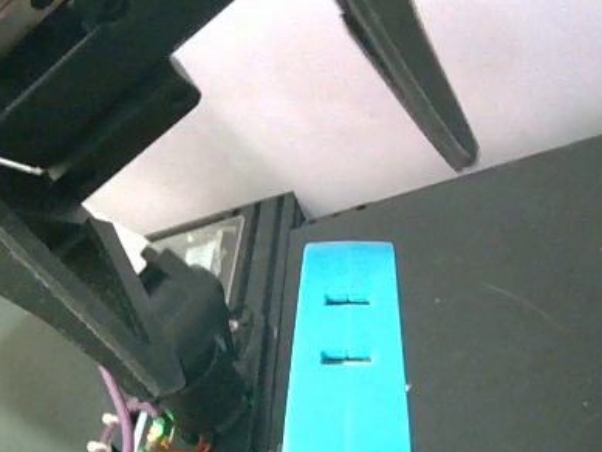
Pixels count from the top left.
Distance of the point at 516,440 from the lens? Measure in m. 0.375
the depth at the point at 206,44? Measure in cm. 64.4
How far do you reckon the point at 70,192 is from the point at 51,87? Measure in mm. 39
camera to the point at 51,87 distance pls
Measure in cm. 16.1
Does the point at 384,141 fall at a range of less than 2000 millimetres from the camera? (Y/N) Y
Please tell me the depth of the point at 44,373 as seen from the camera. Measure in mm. 636
